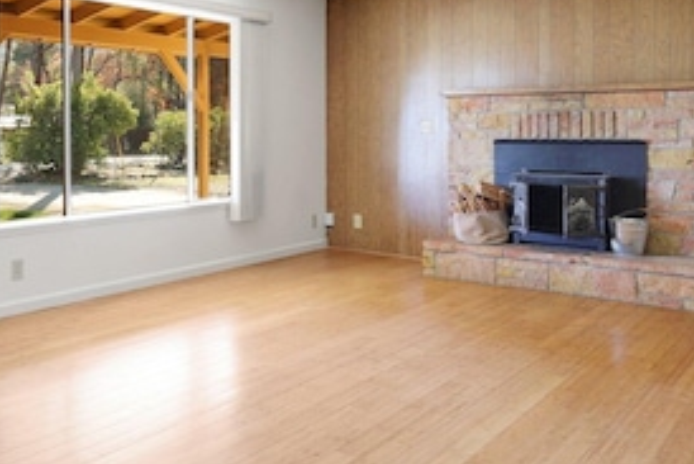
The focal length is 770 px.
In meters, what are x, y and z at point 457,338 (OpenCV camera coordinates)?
(0.57, 0.56, 4.53)

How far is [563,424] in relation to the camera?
3326 millimetres

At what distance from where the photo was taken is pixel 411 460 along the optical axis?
2.90 metres

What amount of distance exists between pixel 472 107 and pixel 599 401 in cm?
344

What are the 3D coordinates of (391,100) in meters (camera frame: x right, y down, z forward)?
(0.38, -1.22, 7.11)

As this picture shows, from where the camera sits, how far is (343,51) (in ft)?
24.0

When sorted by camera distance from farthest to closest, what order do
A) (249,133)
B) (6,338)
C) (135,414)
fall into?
(249,133) → (6,338) → (135,414)

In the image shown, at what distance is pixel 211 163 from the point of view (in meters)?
6.70

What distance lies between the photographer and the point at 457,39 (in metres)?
6.71

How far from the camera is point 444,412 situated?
3384 mm

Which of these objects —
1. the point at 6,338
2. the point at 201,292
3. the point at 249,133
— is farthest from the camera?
the point at 249,133

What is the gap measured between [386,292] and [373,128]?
82.8 inches

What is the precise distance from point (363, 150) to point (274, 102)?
103cm

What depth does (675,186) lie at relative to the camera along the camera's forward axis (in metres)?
5.86

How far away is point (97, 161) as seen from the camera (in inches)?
222

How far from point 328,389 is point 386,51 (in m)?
4.23

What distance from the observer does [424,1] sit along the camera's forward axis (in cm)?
683

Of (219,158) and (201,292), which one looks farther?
(219,158)

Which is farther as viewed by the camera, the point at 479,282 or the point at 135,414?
the point at 479,282

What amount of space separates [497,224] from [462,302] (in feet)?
3.72

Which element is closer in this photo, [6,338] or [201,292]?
[6,338]

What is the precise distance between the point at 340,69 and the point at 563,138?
2.19 meters

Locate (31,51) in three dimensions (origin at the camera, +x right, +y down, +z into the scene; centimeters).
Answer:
(-230, -131, 525)
